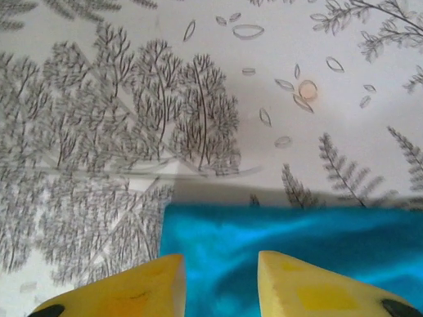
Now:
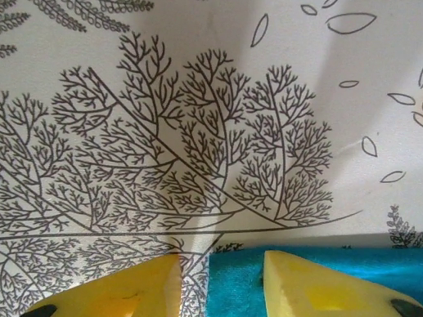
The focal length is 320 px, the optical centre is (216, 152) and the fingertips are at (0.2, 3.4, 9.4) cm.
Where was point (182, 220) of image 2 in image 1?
[129, 162]
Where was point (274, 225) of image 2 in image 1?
[198, 172]
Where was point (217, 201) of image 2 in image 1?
[156, 148]
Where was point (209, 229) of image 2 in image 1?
[149, 171]
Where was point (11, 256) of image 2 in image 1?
out of view
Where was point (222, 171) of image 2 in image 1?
[161, 126]
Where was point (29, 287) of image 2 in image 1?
[0, 213]
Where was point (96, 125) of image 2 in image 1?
[73, 82]
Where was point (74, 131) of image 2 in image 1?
[57, 85]
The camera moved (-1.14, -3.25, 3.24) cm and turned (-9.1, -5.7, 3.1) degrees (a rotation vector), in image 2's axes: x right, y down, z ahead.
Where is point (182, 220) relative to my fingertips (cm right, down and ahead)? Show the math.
Same point in image 1: (129, 162)
Lens distortion: small
Corrected for the turn = (129, 162) rotated by (9.1, 5.7, -3.1) degrees = (161, 115)
Parallax in y = 115 - 220 = -105 px
Pixels from centre = 115 - 152 = -37 px
Depth = (focal length · move down - pixels from centre · move ahead) / parallax = (320 · (-3.25) - (-37) · 3.24) / (-105) = (-1040 - (-119.88)) / (-105) = -920.12 / (-105) = 8.8 cm
Right of the camera = (x - centre x) · depth / focal length = (182 - 216) · 8.8 / 320 = -0.9 cm
Down from the camera = (y - centre y) · depth / focal length = (220 - 152) · 8.8 / 320 = 1.9 cm
From the fingertips = (right, down, depth) - fingertips = (-0.9, 1.9, 8.8) - (0.2, 3.4, 9.4) = (-1.1, -1.5, -0.6) cm
Between the fingers? maybe
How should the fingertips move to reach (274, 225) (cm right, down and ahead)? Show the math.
Same point in image 1: (198, 172)
Lens distortion: small
Corrected for the turn = (198, 172) rotated by (9.1, 5.7, -3.1) degrees = (230, 121)
Parallax in y = 121 - 225 = -104 px
Pixels from centre = 121 - 152 = -31 px
Depth = (focal length · move down - pixels from centre · move ahead) / parallax = (320 · (-3.25) - (-31) · 3.24) / (-104) = (-1040 - (-100.44)) / (-104) = -939.56 / (-104) = 9.0 cm
Right of the camera = (x - centre x) · depth / focal length = (274 - 216) · 9.0 / 320 = 1.6 cm
Down from the camera = (y - centre y) · depth / focal length = (225 - 152) · 9.0 / 320 = 2.1 cm
From the fingertips = (right, down, depth) - fingertips = (1.6, 2.1, 9.0) - (0.2, 3.4, 9.4) = (1.4, -1.3, -0.4) cm
Between the fingers? maybe
